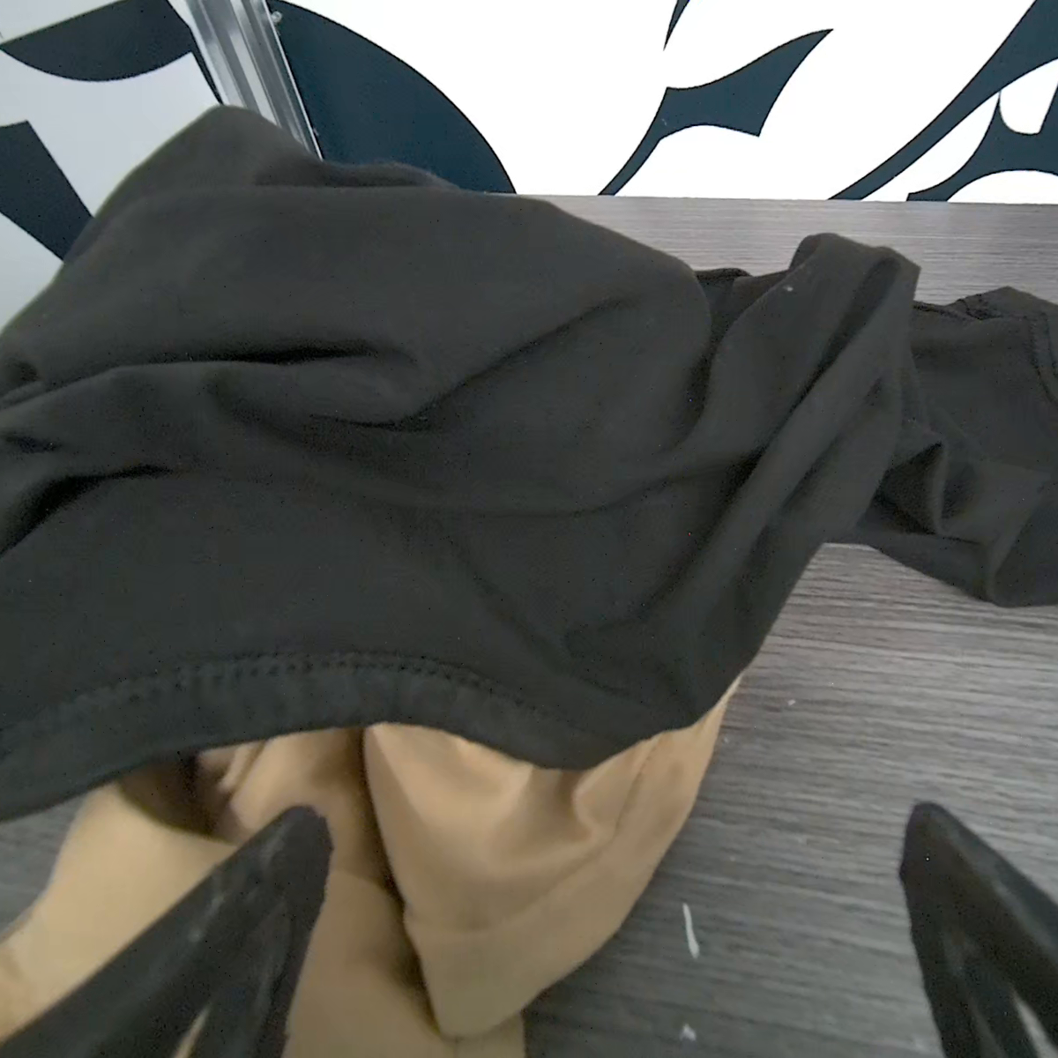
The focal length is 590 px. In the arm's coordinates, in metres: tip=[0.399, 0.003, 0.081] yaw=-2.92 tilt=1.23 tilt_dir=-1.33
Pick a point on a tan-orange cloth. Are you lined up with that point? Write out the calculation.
Tan-orange cloth: pixel (493, 861)
Spot straight below the gripper: (612, 918)
Offset right in the image: about -0.022 m
Offset up in the image: about 0.006 m
Image right, in the arm's axes = (cos(yaw), sin(yaw)) = (cos(-2.92), sin(-2.92)) = (-0.976, -0.220)
Image up, in the arm's axes = (-sin(yaw), cos(yaw)) = (0.220, -0.976)
Move = offset right * image right + offset up * image up = -0.022 * (-0.976, -0.220) + 0.006 * (0.220, -0.976) = (0.023, -0.001) m
New position = tip + move = (0.399, 0.003) + (0.023, -0.001) = (0.422, 0.002) m
Length of the move = sqrt(0.023^2 + (-0.001)^2) = 0.023 m
Lined up (within 0.02 m)? 0.023 >= 0.02, so no
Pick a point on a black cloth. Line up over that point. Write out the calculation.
Black cloth: pixel (376, 450)
Spot straight below the gripper: (612, 918)
Offset right in the image: about -0.046 m
Offset up in the image: about 0.068 m
Image right, in the arm's axes = (cos(yaw), sin(yaw)) = (cos(-2.92), sin(-2.92)) = (-0.976, -0.220)
Image up, in the arm's axes = (-sin(yaw), cos(yaw)) = (0.220, -0.976)
Move = offset right * image right + offset up * image up = -0.046 * (-0.976, -0.220) + 0.068 * (0.220, -0.976) = (0.060, -0.056) m
New position = tip + move = (0.399, 0.003) + (0.060, -0.056) = (0.459, -0.053) m
Length of the move = sqrt(0.060^2 + (-0.056)^2) = 0.082 m
Lined up to begin with (within 0.02 m)? 0.082 >= 0.02, so no
